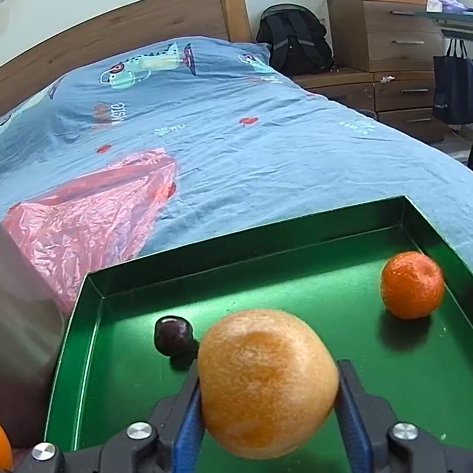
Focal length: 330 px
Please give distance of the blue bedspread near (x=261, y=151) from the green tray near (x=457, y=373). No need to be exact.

approximately 41 cm

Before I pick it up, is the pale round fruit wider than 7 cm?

no

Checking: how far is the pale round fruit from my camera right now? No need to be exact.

approximately 9 cm

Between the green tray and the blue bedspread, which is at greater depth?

the blue bedspread

